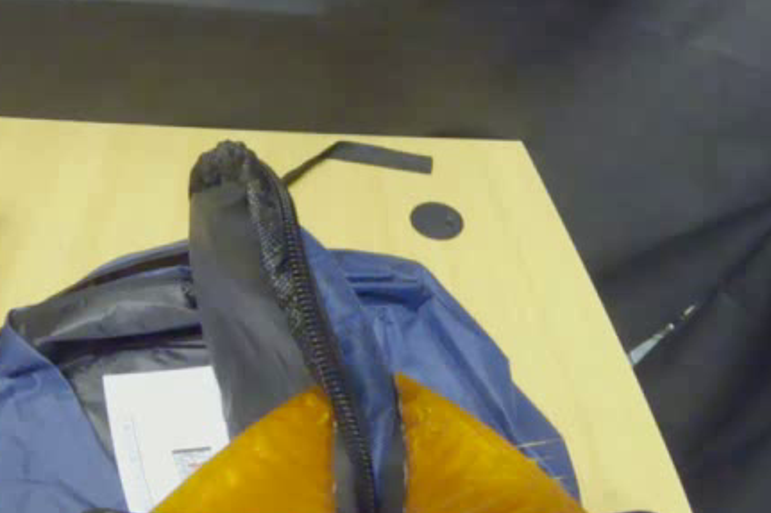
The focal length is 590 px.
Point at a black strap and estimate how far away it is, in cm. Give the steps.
Location: (396, 161)
Endpoints: (300, 164), (425, 154)
Apparent size = sqrt((425 - 300)^2 + (164 - 154)^2) = 125 px
Real size: about 14.5 cm
Depth = focal length * real size / apparent size = 590 * 14.5 / 125 = 68.4 cm
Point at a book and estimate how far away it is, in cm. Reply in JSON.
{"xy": [169, 435], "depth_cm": 33.0}
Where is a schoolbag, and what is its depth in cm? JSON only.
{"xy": [34, 410], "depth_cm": 31.4}
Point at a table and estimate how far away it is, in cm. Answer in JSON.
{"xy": [70, 193], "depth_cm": 56.6}
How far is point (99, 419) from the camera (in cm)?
32.7
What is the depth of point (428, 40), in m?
0.591
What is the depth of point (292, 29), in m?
0.575
